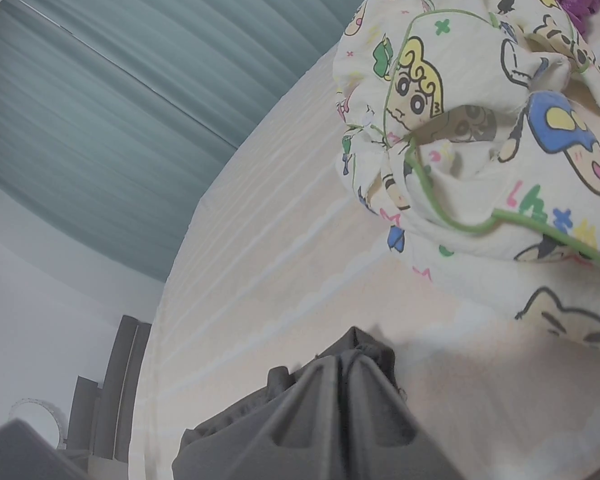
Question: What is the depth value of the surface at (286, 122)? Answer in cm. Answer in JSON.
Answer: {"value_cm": 60.0}

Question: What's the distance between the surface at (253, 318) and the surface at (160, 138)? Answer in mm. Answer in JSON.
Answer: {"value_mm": 1612}

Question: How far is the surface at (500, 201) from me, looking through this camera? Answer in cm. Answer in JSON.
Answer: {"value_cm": 6.0}

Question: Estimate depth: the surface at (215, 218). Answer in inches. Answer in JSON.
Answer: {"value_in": 26.8}

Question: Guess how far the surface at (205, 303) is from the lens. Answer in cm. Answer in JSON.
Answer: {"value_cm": 40.4}

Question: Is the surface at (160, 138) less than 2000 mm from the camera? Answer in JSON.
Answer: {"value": true}

